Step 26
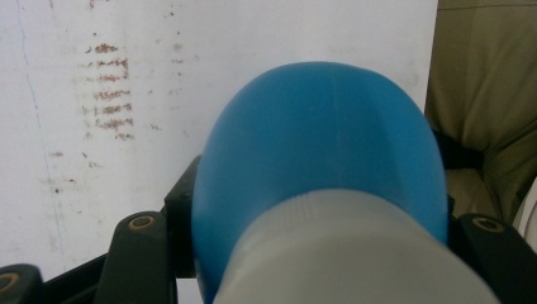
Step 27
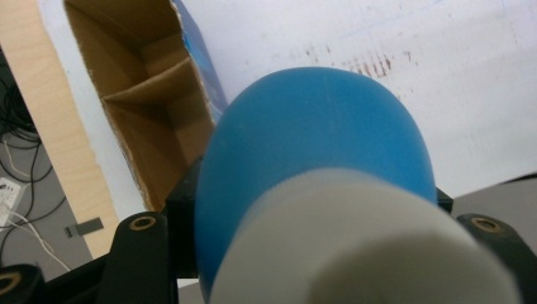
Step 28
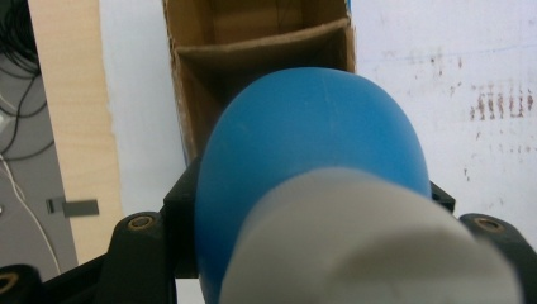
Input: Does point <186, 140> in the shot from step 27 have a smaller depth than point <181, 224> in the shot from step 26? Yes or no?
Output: No.
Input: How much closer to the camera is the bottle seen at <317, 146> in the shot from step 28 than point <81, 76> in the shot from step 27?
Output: 358 mm.
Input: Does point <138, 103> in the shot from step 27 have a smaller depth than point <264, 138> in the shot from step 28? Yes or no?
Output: No.
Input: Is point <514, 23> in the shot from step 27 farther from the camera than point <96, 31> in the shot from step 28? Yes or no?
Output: Yes.
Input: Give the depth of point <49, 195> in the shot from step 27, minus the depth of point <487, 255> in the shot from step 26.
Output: 1079 mm.
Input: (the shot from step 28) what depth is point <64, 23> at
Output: About 324 mm.
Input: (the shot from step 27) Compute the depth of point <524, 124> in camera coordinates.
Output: About 436 mm.
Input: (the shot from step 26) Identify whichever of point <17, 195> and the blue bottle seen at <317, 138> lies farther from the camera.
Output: Point <17, 195>.
